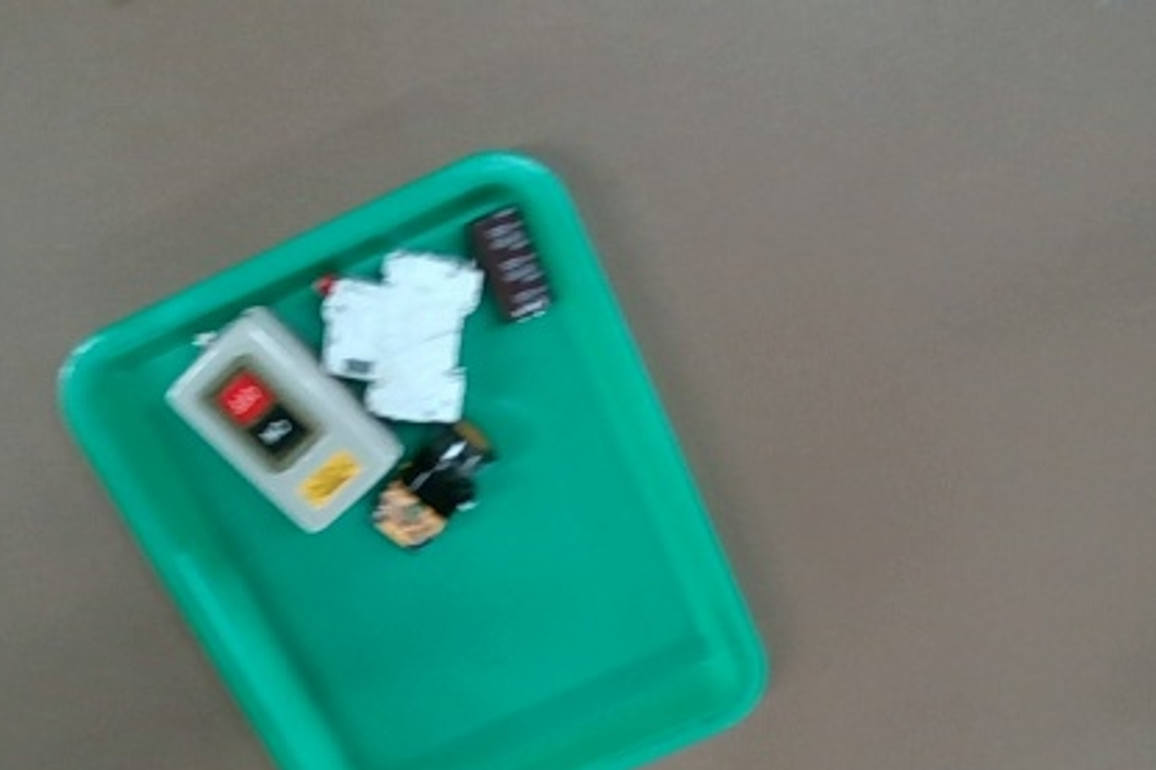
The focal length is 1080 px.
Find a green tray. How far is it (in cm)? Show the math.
Pixel: (582, 713)
Edges: (192, 630), (663, 411)
Size in the image = sqrt((663 - 192)^2 + (630 - 411)^2) = 519 px
Physical size ≈ 26.7 cm
Distance = focal length * physical size / size in the image = 1080 * 26.7 / 519 = 55.6 cm
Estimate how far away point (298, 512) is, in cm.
51.5
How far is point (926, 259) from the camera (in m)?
0.56
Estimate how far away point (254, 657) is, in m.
0.57
